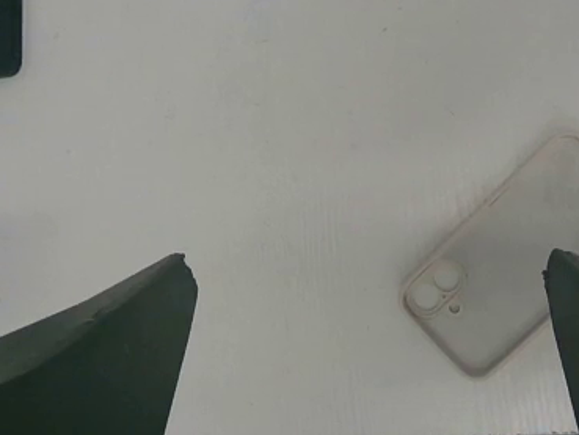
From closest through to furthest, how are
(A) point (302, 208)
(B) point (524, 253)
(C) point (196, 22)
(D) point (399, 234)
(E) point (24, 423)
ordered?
1. (E) point (24, 423)
2. (B) point (524, 253)
3. (D) point (399, 234)
4. (A) point (302, 208)
5. (C) point (196, 22)

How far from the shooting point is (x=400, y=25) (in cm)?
38.2

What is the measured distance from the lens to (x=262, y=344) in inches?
16.26

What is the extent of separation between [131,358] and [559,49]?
0.323 meters

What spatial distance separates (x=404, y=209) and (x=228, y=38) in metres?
0.171

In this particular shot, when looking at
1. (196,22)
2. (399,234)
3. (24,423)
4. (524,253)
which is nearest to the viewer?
(24,423)

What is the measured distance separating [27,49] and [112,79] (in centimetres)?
8.1

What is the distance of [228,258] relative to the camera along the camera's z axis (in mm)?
424

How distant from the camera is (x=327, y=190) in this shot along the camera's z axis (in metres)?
0.399

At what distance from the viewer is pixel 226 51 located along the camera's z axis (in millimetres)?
428

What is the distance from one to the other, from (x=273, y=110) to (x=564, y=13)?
0.194 meters

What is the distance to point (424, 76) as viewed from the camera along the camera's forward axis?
37.6cm

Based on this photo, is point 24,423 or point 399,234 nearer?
point 24,423

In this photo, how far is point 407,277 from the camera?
0.378 metres

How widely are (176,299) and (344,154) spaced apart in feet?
0.876

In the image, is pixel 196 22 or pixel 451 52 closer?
pixel 451 52

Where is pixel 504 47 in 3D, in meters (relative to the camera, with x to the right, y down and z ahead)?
(0.131, -0.104, 0.357)

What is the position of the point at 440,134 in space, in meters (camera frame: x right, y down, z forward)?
(0.094, -0.052, 0.372)

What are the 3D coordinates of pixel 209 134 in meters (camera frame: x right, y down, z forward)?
(-0.054, -0.058, 0.432)

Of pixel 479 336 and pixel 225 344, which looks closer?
pixel 479 336

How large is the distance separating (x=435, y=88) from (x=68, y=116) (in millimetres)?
274

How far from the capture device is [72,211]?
47.2cm

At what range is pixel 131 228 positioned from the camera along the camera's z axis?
0.453 metres
